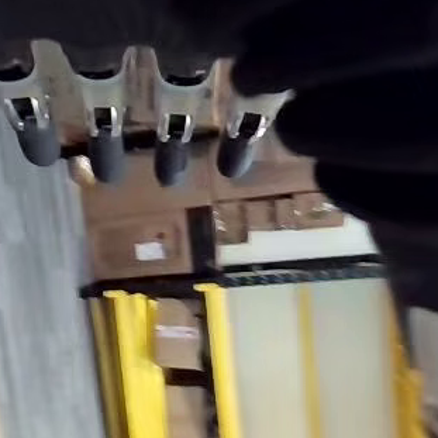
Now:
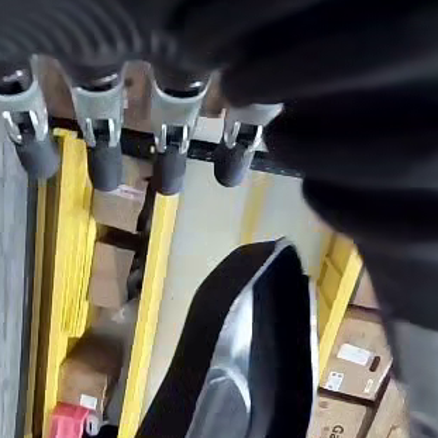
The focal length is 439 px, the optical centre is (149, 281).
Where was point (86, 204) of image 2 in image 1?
[147, 353]
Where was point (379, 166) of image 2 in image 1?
on the gripper
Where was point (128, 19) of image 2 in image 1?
on the gripper
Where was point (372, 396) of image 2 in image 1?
out of view
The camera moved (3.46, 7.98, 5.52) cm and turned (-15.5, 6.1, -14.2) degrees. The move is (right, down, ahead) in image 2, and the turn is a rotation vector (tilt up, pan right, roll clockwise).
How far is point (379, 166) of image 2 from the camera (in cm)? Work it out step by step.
Match in image 1: it moves with the camera, so can't triangulate
Estimated depth ≈ 8.2 cm
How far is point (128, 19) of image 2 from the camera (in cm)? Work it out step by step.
Match in image 1: it moves with the camera, so can't triangulate
Estimated depth ≈ 8.7 cm
